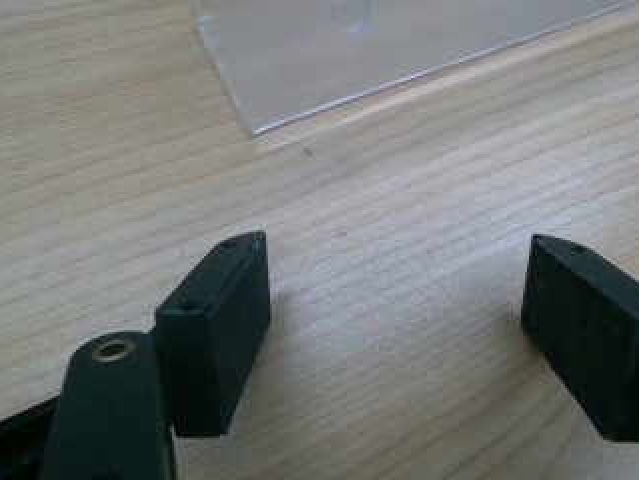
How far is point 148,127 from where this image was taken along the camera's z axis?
144 mm

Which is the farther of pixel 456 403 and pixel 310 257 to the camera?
pixel 310 257

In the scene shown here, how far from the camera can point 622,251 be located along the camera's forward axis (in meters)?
0.11

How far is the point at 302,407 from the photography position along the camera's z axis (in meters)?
0.10

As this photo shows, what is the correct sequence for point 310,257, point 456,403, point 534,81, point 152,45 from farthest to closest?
point 152,45 > point 534,81 > point 310,257 > point 456,403

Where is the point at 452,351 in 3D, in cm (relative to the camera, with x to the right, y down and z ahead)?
(3.2, 2.7, 10.1)

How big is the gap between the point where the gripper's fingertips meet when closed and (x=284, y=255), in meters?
0.03

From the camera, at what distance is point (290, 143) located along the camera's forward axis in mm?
137

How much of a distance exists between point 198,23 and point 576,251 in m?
0.16

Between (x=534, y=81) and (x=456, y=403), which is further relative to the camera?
(x=534, y=81)

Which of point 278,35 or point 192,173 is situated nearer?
point 192,173

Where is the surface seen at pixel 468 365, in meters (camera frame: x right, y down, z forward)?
(0.035, 0.030, 0.099)

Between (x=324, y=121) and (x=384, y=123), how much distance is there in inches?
0.76

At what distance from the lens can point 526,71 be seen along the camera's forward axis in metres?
0.15

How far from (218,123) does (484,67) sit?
3.71 inches

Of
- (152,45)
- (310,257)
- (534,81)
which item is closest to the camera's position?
(310,257)

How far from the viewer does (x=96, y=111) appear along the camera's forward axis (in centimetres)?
14.9

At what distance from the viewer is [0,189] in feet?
0.44

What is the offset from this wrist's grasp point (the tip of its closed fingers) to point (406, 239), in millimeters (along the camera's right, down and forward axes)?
(5, -6, 6)

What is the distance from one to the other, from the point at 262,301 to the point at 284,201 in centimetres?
4.5

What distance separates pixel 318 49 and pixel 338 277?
0.09m

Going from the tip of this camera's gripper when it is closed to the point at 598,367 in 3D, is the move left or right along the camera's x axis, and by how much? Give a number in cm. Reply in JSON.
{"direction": "right", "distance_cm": 2.6}

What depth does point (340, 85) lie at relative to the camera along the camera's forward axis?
5.81 inches

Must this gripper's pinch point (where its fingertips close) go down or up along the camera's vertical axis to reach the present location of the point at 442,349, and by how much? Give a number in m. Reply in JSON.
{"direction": "down", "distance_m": 0.020}

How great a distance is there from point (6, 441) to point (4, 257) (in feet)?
0.25

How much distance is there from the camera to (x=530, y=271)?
0.279 ft

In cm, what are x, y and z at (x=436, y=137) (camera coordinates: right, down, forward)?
(3.7, -3.3, 13.4)
